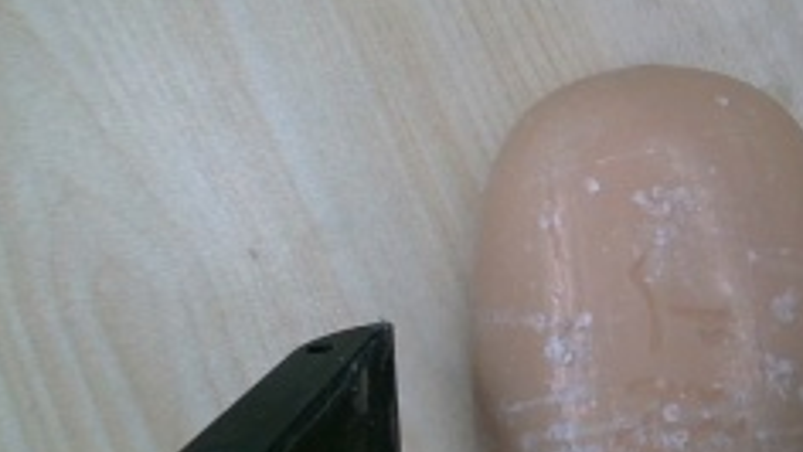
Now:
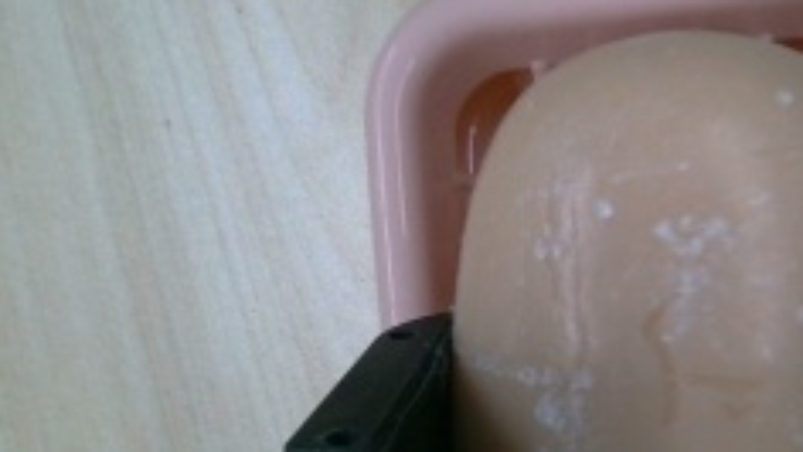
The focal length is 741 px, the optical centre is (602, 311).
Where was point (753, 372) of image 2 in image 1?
moved
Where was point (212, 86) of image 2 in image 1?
out of view
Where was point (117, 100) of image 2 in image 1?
out of view
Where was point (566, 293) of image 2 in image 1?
moved
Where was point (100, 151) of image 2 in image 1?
out of view
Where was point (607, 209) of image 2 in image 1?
moved
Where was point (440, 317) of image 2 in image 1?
on the gripper
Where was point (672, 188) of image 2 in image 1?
moved
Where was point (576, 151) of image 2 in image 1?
moved
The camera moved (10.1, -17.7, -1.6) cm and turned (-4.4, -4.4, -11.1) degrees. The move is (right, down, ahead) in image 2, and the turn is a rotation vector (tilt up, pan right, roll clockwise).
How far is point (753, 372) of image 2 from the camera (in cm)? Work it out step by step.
In image 1: it moved, so can't triangulate
Estimated depth ≈ 6.8 cm
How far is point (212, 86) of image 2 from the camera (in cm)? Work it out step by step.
In image 1: out of view, so can't triangulate
Estimated depth ≈ 13.7 cm
